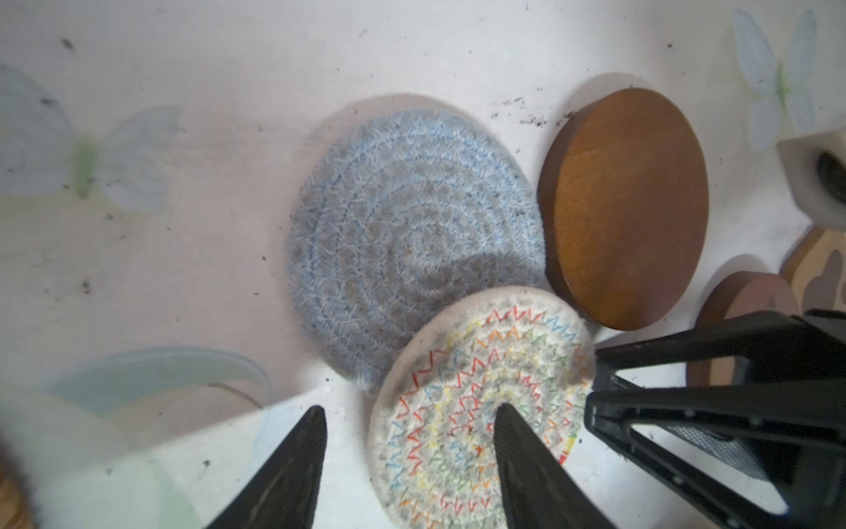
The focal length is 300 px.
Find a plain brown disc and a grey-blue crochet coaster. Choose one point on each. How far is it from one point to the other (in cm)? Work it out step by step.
Plain brown disc: pixel (624, 179), depth ≈ 14.1 cm
Grey-blue crochet coaster: pixel (415, 228), depth ≈ 11.2 cm
Gap across the image ≈ 10.2 cm
Depth gap = 14.1 - 11.2 = 2.9 cm
Distance = √(gap across the image² + depth gap²) = √(10.2² + 2.9²) = 10.6 cm
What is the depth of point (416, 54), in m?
0.113
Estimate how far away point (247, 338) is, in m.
0.098
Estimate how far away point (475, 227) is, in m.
0.122
